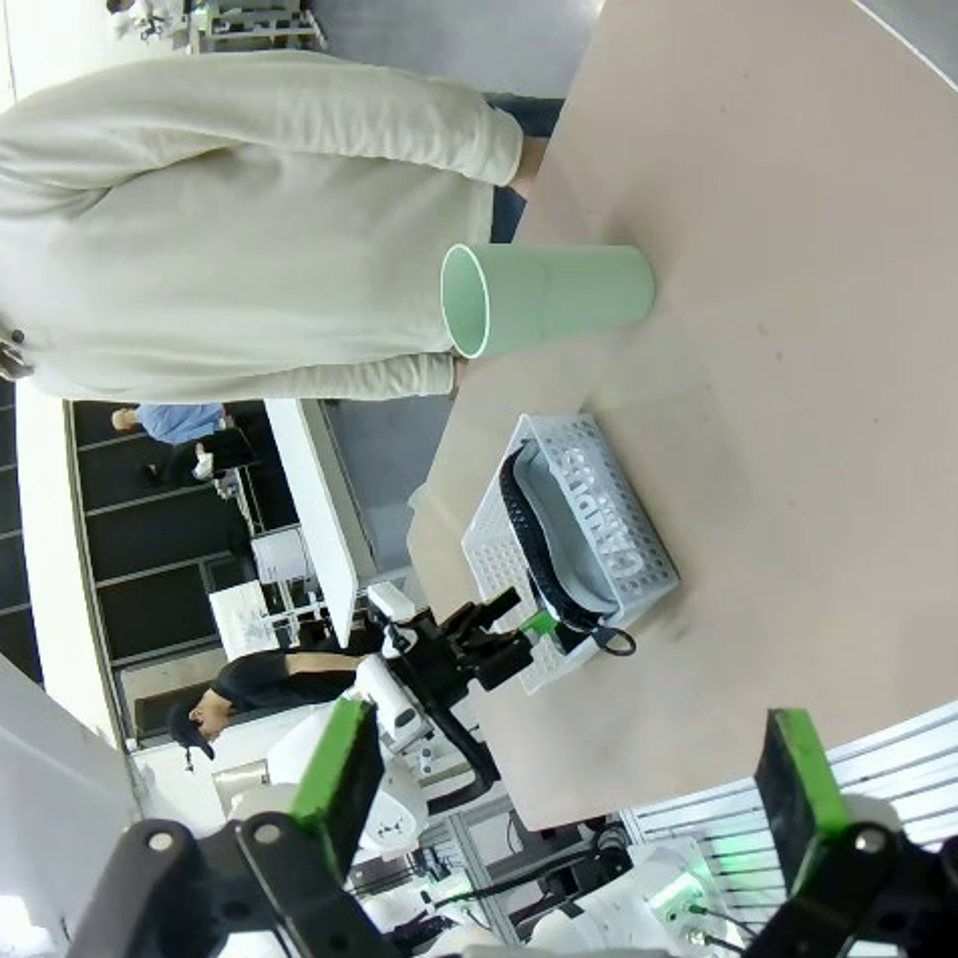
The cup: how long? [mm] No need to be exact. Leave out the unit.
162
